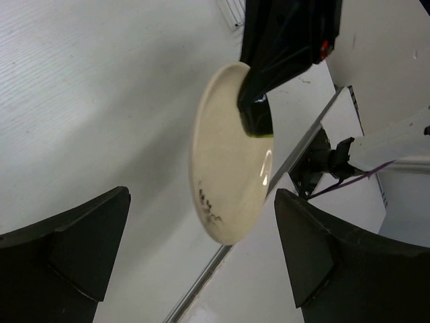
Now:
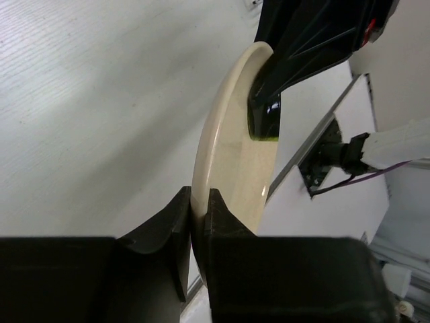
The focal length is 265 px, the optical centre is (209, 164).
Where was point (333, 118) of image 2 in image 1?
[320, 127]
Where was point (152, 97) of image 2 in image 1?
[146, 109]
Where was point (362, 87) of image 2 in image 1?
[346, 99]
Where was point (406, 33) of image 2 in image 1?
[379, 47]
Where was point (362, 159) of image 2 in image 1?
[349, 162]
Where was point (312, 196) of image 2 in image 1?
[304, 200]
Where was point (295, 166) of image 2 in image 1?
[285, 173]
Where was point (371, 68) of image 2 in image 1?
[353, 81]
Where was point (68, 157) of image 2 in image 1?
[70, 163]
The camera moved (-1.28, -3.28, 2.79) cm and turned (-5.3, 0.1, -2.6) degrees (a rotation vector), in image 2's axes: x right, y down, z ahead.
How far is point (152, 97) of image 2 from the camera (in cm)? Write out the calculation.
Match in image 1: (146, 109)
Lens distortion: small
Without the rotation = (146, 109) rotated by (5.3, -0.1, 2.6) degrees = (147, 80)
Shift in y = 80 − 97 = -17 px
Pixels from centre = 80 − 164 = -84 px
Depth = (focal length × move down − pixels from centre × move ahead) / shift = (265 × (-3.28) − (-84) × 2.79) / (-17) = (-869.2 − (-234.36)) / (-17) = -634.84 / (-17) = 37.3 cm
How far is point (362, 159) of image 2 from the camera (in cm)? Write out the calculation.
Match in image 1: (349, 162)
Lens distortion: small
Without the rotation = (349, 162) rotated by (5.3, -0.1, 2.6) degrees = (349, 144)
Shift in y = 144 − 159 = -15 px
Pixels from centre = 144 − 164 = -20 px
Depth = (focal length × move down − pixels from centre × move ahead) / shift = (265 × (-3.28) − (-20) × 2.79) / (-15) = (-869.2 − (-55.8)) / (-15) = -813.4 / (-15) = 54.2 cm
